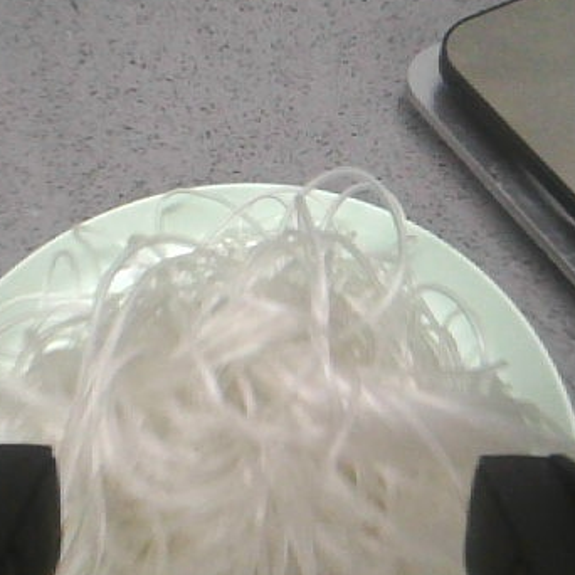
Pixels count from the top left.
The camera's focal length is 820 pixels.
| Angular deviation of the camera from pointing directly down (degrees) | 36 |
